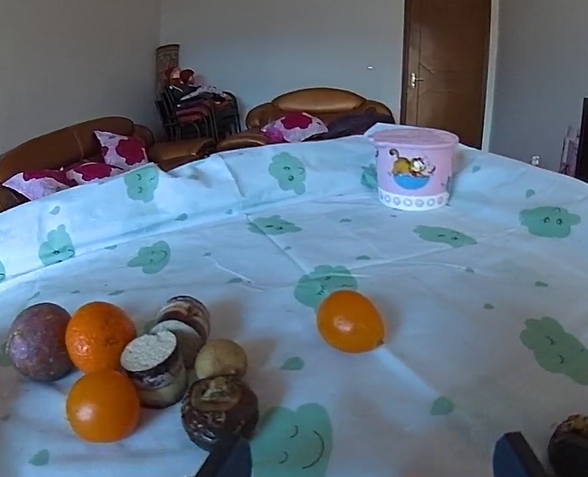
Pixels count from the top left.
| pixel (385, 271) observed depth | 32 cm |
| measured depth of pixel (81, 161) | 268 cm |
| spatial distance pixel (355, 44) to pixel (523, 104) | 180 cm |
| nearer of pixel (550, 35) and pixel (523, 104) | pixel (550, 35) |
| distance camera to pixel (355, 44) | 395 cm |
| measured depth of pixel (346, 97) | 383 cm |
